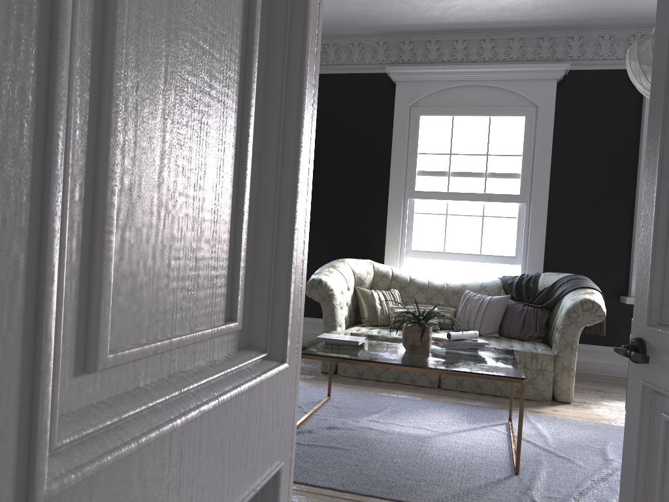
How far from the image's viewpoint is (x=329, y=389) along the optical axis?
4735mm

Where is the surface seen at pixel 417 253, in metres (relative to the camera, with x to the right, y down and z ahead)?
(1.01, -0.11, 7.08)

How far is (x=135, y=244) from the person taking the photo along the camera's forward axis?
58 centimetres

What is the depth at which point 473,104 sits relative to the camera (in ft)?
22.5

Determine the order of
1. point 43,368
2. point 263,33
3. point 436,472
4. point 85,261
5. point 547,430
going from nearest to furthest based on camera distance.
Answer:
point 43,368 < point 85,261 < point 263,33 < point 436,472 < point 547,430

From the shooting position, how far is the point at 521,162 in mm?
6719

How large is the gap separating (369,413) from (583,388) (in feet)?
8.61

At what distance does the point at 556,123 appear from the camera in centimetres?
671

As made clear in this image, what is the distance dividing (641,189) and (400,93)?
9.65 feet

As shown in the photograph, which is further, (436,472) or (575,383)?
(575,383)

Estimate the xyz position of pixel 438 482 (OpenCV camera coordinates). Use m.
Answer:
(0.56, 1.19, 3.15)

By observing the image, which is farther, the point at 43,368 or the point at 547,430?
the point at 547,430

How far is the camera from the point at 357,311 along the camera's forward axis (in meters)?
6.33

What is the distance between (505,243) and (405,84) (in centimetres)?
226

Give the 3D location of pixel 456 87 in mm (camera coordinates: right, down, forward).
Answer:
(1453, -2082, 6907)

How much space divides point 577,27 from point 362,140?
2741mm

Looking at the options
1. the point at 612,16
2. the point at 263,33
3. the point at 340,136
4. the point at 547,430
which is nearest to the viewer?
the point at 263,33

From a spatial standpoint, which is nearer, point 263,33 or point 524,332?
point 263,33

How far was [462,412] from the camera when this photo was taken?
15.1 ft

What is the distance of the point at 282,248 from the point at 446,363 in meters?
2.90

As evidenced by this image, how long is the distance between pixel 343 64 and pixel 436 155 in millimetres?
1695

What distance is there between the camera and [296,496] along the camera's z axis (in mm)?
2873

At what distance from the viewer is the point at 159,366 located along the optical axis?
25.1 inches
